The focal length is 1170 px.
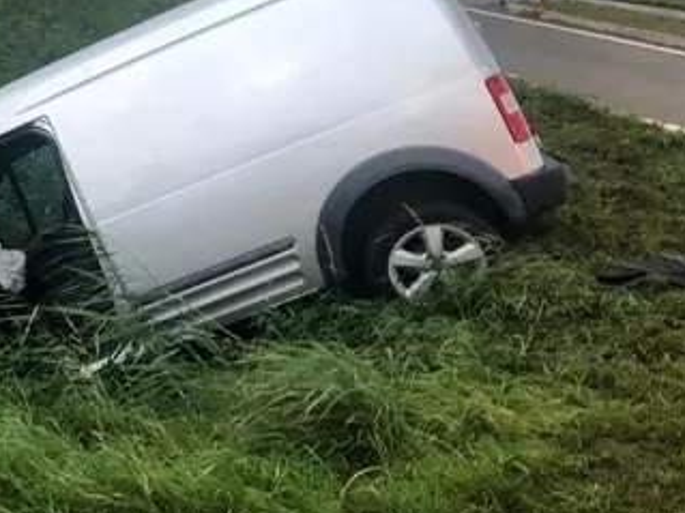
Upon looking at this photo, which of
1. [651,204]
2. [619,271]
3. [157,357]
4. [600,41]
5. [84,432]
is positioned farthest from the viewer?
[600,41]

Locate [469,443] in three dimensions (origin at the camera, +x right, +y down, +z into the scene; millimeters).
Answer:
(390, 583, 3805)

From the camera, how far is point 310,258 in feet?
18.0

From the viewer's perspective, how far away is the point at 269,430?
389 centimetres

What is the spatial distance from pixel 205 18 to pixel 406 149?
1175mm

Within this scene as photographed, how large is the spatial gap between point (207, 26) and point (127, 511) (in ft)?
9.63

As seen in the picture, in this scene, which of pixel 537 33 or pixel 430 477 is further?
pixel 537 33

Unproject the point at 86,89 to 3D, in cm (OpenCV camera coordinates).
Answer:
(-120, -79, 538)

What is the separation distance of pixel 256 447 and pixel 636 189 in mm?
4358

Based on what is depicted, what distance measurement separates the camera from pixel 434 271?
556cm

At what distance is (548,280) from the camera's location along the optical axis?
5419mm

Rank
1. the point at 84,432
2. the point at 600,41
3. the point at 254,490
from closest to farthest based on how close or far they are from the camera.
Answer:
the point at 254,490 < the point at 84,432 < the point at 600,41

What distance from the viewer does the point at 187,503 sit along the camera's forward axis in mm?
3252

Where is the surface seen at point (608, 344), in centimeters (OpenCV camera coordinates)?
(104, 34, 482)

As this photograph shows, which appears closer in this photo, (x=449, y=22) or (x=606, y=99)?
(x=449, y=22)

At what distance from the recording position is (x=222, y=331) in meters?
5.45

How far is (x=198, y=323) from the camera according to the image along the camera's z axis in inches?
207

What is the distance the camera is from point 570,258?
5.99 metres

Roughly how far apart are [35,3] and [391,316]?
17563 millimetres

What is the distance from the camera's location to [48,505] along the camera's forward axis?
10.5 ft

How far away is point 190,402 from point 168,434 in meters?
0.64

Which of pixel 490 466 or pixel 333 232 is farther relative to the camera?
pixel 333 232

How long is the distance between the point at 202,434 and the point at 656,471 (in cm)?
141
